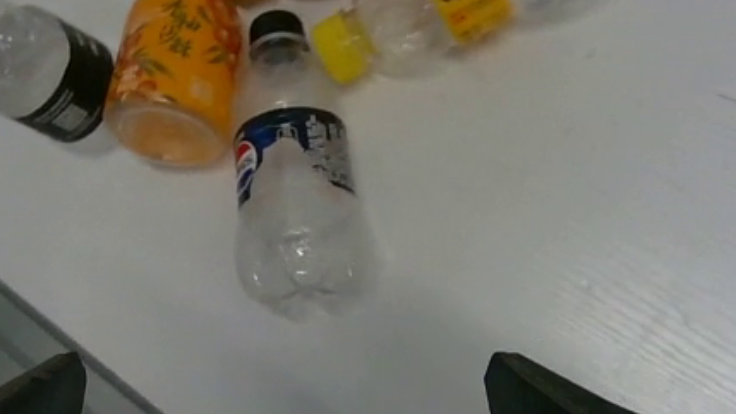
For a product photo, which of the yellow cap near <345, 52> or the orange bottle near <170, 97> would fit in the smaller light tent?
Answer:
the yellow cap
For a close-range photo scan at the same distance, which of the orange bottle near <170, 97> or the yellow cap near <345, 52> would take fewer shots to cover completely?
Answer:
the yellow cap
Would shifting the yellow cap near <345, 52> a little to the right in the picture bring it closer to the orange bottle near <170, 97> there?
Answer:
no
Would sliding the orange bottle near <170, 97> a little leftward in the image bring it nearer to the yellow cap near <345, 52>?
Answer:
no
